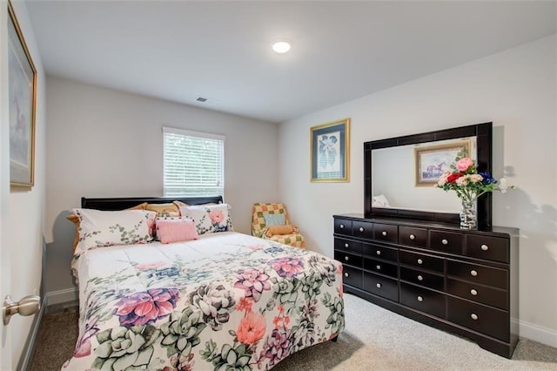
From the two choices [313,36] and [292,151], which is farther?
[292,151]

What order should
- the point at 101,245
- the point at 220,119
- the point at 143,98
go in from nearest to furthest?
1. the point at 101,245
2. the point at 143,98
3. the point at 220,119

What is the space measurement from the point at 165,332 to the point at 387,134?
121 inches

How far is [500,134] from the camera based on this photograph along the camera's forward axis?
8.02 feet

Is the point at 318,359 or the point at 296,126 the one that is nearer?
the point at 318,359

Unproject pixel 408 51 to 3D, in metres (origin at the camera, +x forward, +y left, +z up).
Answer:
(2.41, -1.17, 1.20)

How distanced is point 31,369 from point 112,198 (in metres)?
1.76

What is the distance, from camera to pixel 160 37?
2.18m

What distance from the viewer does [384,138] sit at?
132 inches

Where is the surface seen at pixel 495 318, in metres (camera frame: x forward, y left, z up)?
(2.09, -1.69, -1.03)

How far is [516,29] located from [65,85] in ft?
14.2

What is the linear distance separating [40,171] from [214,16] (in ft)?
7.16

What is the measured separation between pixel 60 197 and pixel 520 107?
15.2 ft

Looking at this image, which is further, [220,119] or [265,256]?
[220,119]

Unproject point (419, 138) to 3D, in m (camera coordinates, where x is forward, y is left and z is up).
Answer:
(2.94, -1.55, 0.51)

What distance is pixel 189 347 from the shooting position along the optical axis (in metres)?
1.43

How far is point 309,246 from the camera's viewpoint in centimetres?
434

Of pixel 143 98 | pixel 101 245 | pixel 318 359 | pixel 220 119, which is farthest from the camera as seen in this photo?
pixel 220 119

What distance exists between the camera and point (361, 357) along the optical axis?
204cm

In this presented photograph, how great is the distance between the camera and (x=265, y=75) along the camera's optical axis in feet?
9.50

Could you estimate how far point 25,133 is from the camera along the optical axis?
5.94 feet

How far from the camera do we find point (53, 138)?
9.65 feet

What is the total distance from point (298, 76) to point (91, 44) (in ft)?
6.30
